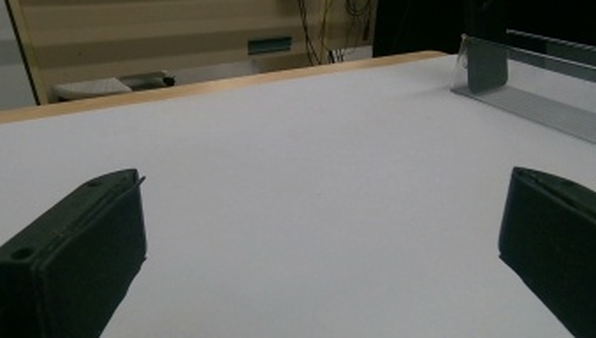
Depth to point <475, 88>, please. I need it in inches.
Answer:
Approx. 19.1 inches.
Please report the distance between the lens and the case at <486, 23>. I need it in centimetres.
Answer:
Approx. 48.1 centimetres.
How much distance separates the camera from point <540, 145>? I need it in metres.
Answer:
Approx. 0.391 metres.
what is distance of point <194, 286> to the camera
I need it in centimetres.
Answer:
Approx. 21.1 centimetres.
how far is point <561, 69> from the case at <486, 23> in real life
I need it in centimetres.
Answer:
Approx. 11.5 centimetres.
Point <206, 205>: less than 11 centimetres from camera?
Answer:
No.
